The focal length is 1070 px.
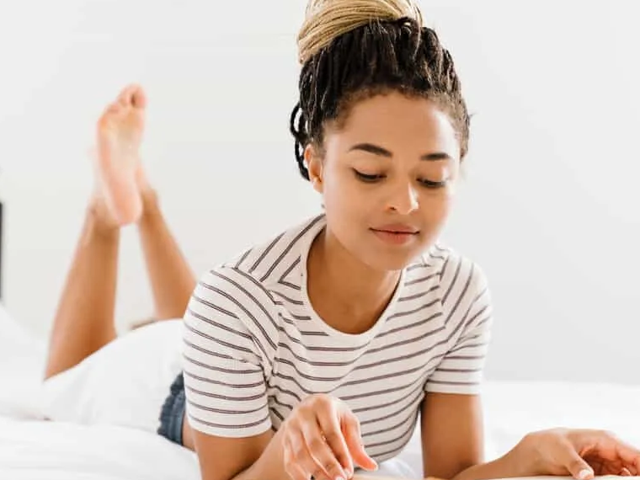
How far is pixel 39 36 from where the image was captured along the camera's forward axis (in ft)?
10.7

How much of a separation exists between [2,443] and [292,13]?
2103 millimetres

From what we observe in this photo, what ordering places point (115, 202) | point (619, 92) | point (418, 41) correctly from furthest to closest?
point (619, 92)
point (115, 202)
point (418, 41)

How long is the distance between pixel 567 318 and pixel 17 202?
5.52 ft

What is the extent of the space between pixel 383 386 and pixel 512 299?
1898 millimetres

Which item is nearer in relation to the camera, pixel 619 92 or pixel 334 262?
pixel 334 262

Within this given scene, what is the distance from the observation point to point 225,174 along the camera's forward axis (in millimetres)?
3224

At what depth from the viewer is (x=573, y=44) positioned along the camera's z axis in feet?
9.94

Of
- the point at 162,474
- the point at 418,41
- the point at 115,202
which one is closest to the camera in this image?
the point at 418,41

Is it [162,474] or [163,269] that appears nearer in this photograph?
[162,474]

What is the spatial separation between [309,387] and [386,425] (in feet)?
0.41

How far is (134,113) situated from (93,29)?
4.29 feet

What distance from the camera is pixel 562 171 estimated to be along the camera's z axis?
305 cm

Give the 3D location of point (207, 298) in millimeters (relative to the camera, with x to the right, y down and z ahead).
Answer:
(-125, 65, 1196)

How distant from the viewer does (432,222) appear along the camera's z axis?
111 centimetres

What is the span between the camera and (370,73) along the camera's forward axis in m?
1.12

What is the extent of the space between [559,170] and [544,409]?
1.45 m

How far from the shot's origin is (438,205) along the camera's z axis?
3.64ft

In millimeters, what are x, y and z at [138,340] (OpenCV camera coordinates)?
(-298, 165, 1760)

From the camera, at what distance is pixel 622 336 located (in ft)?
10.2

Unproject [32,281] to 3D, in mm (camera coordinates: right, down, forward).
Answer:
(-883, 128, 3294)

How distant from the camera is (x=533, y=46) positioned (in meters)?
3.06

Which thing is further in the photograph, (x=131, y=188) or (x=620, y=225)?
(x=620, y=225)
